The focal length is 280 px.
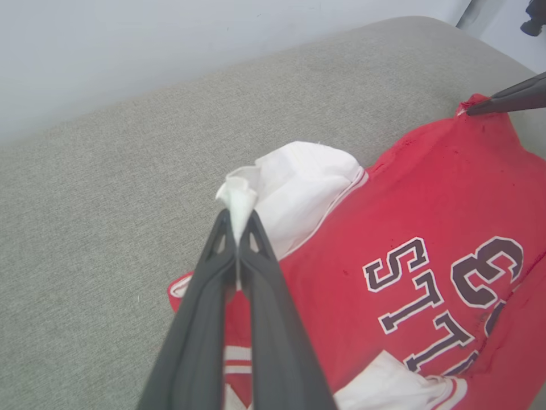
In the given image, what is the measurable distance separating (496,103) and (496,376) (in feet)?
0.94

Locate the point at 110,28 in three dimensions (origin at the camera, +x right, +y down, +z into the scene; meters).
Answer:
(-0.257, -0.281, 0.405)

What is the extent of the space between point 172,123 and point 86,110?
28.0 cm

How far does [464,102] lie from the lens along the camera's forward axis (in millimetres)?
358

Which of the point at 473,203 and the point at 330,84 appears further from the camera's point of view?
the point at 330,84

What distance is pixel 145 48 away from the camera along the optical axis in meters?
0.46

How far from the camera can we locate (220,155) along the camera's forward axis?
29.4cm

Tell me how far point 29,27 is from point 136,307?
42.9 cm

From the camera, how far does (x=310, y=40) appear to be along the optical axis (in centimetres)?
64.2

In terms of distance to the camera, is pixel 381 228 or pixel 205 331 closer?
pixel 205 331

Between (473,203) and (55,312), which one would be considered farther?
(473,203)

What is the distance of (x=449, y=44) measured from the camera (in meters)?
0.49

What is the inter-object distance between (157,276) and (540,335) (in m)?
0.32

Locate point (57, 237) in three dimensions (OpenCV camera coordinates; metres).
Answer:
(-0.191, 0.029, 0.230)

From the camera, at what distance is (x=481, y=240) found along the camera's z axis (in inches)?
10.72

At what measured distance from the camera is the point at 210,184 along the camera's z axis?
10.74 inches

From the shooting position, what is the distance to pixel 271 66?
41.3cm

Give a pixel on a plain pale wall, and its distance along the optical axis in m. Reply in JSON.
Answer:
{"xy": [59, 57], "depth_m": 0.393}
